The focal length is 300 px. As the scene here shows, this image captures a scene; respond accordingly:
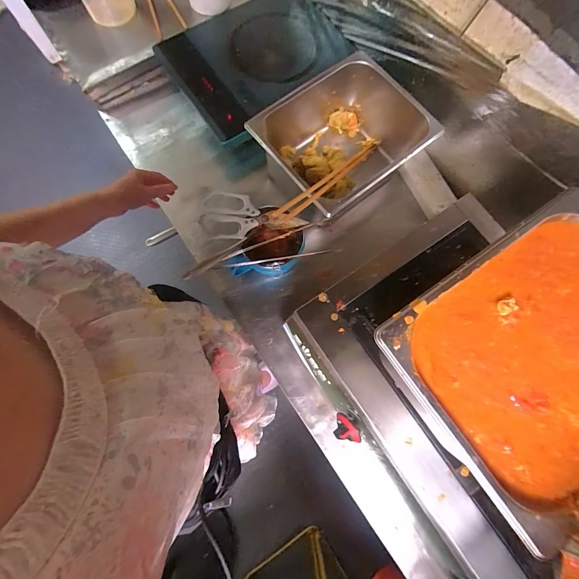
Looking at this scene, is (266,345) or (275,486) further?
(275,486)

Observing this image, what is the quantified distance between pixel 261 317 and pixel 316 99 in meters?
0.529

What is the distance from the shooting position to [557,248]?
0.371 metres

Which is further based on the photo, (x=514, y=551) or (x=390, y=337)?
(x=514, y=551)

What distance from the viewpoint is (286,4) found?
2.502 feet

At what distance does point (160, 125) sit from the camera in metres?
0.749

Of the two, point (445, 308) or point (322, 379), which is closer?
point (445, 308)

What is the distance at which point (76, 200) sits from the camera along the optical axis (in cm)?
42.9

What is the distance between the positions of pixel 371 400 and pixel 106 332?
410 mm

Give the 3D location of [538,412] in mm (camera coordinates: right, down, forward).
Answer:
(266, 132, 326)

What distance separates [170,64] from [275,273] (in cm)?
58.8

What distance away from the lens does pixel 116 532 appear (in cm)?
15.1

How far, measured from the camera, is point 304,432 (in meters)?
1.257

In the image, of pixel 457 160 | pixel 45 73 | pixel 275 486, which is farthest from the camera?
pixel 45 73

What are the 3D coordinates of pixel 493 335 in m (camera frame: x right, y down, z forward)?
(0.228, 0.051, 0.340)

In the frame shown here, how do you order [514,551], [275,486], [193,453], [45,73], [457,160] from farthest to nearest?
[45,73] → [275,486] → [457,160] → [514,551] → [193,453]

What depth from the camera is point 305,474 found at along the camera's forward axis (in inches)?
48.14

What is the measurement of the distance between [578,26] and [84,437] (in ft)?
2.370

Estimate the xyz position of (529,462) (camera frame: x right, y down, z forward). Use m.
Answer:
(0.248, 0.179, 0.316)

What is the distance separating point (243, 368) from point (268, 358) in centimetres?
6.9

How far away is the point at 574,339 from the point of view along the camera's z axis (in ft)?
1.127

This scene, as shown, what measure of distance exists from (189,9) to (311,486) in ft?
5.289

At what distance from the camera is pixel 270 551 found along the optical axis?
1135 millimetres
